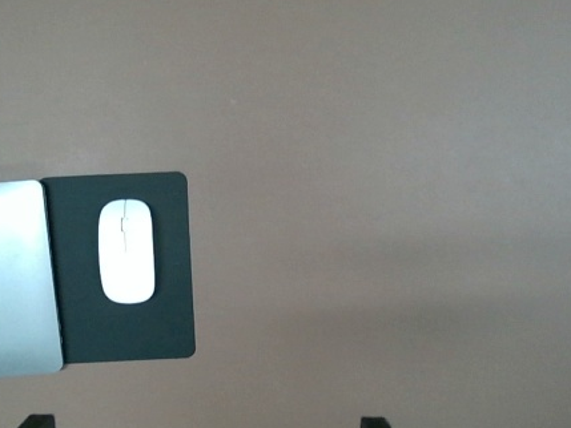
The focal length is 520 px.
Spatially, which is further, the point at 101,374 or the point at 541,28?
the point at 541,28

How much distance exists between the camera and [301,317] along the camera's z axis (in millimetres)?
584

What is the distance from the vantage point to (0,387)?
54.2 centimetres

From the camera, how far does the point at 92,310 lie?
0.551m

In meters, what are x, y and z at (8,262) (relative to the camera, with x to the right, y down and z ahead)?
(-0.299, 0.052, 0.529)

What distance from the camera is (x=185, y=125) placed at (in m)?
0.563

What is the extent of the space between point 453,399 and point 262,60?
0.446 m

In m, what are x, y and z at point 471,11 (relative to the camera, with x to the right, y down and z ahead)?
(0.203, -0.222, 0.600)

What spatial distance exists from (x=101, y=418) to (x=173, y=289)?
17.1cm

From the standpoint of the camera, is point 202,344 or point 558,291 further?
point 558,291

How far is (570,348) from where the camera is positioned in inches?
24.59

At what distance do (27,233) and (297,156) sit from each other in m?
0.305

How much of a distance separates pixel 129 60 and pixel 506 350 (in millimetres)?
539

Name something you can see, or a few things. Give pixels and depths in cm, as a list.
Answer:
- mouse (127, 251): 54.8 cm

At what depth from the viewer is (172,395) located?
0.567 meters

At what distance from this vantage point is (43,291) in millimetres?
535

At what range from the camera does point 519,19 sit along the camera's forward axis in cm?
60.7
